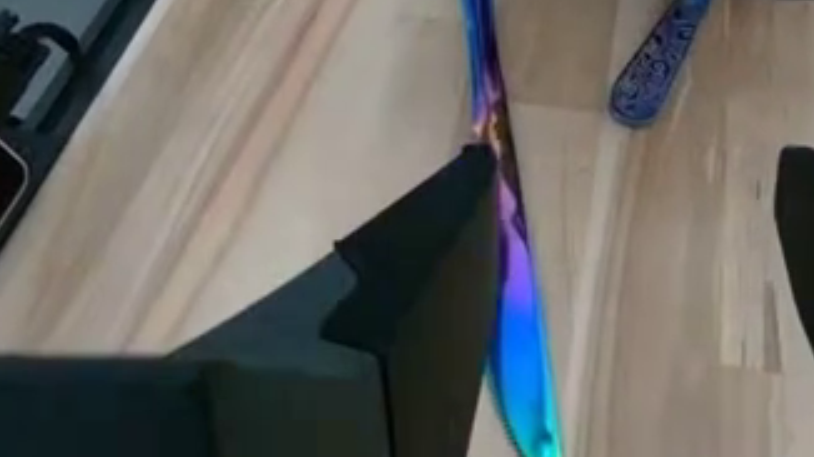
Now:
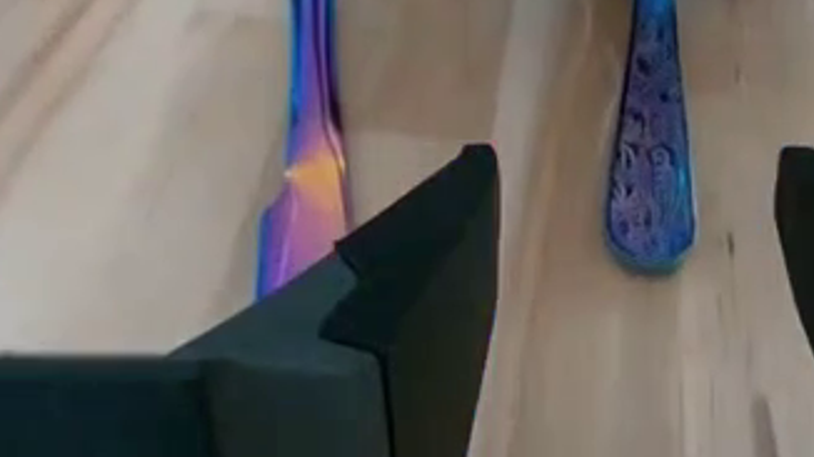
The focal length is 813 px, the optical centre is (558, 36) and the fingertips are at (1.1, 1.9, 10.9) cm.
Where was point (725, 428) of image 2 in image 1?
[747, 295]
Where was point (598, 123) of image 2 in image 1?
[675, 102]
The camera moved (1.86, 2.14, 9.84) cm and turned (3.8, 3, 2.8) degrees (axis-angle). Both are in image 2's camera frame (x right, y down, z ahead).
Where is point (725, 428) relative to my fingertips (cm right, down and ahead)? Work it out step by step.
In image 1: (747, 295)
Lens distortion: small
With the camera's turn undone = (747, 295) rotated by (-3.8, -3, -2.8) degrees = (720, 344)
Disparity in y = 344 − 428 = -84 px
Pixels from centre = 344 − 36 = 308 px
Depth = (focal length × move down − pixels from centre × move ahead) / disparity = (813 × 2.14 − 308 × 9.84) / (-84) = (1739.82 − 3030.72) / (-84) = -1290.9 / (-84) = 15.4 cm
Right of the camera = (x − centre x) × depth / focal length = (725 − 558) × 15.4 / 813 = 3.2 cm
Down from the camera = (y − centre y) × depth / focal length = (428 − 36) × 15.4 / 813 = 7.4 cm
Offset = (right, down, depth) − fingertips = (3.2, 7.4, 15.4) − (1.1, 1.9, 10.9) = (2.1, 5.5, 4.5) cm
Is that point where the fingertips would close? no
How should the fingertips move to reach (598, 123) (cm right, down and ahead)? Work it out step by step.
In image 1: (675, 102)
Lens distortion: small
With the camera's turn undone = (675, 102) rotated by (-3.8, -3, -2.8) degrees = (637, 151)
Disparity in x = 637 − 598 = 39 px
Pixels from centre = 637 − 558 = 79 px
Depth = (focal length × move right − pixels from centre × move ahead) / disparity = (813 × 1.86 − 79 × 9.84) / 39 = (1512.18 − 777.36) / 39 = 734.82 / 39 = 18.8 cm
Right of the camera = (x − centre x) × depth / focal length = (598 − 558) × 18.8 / 813 = 0.9 cm
Down from the camera = (y − centre y) × depth / focal length = (123 − 36) × 18.8 / 813 = 2.0 cm
Offset = (right, down, depth) − fingertips = (0.9, 2.0, 18.8) − (1.1, 1.9, 10.9) = (-0.2, 0.1, 7.9) cm
Is that point where the fingertips would close? no
